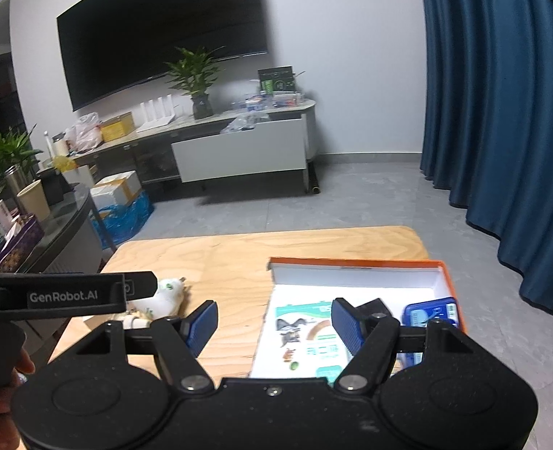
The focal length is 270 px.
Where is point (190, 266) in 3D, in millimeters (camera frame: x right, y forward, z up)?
(-137, 416, -66)

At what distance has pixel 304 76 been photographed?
1.340 m

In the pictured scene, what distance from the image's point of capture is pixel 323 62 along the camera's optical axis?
4.201ft

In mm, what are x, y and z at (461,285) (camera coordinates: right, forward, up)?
(632, 745, -196)

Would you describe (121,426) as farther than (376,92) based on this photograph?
No

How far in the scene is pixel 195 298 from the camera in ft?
1.175

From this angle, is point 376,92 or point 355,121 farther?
point 355,121

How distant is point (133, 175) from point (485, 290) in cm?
163.7

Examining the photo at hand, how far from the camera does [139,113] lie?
4.699 feet

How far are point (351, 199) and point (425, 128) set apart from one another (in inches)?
24.97

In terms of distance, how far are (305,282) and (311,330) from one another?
0.094 m

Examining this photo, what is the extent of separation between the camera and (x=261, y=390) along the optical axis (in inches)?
2.07

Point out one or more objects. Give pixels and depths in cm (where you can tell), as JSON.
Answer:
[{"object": "blue case", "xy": [430, 313]}, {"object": "green pack", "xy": [309, 337], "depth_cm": 25.1}]

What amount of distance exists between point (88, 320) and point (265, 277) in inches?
10.78

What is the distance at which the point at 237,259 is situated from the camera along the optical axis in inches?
16.42

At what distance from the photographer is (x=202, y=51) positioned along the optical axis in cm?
114.8

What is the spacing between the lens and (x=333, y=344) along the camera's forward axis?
24.0cm

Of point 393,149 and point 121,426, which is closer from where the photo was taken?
point 121,426
